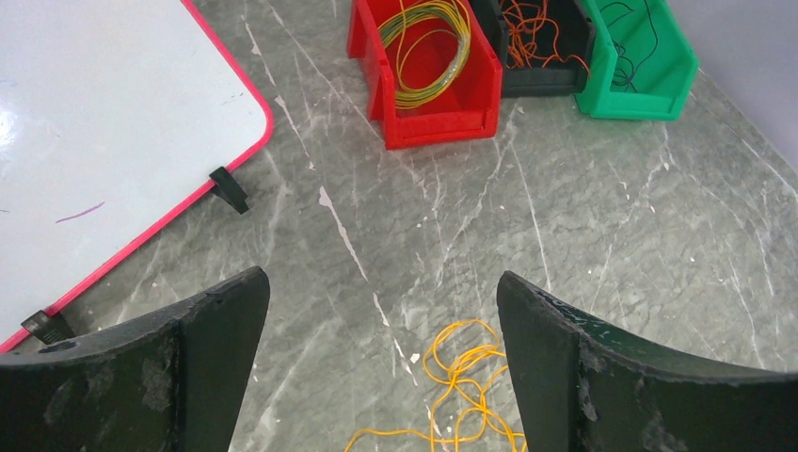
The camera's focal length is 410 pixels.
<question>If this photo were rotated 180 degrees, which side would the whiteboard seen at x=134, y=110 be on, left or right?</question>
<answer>right</answer>
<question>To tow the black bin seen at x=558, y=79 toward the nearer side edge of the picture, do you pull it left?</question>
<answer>no</answer>
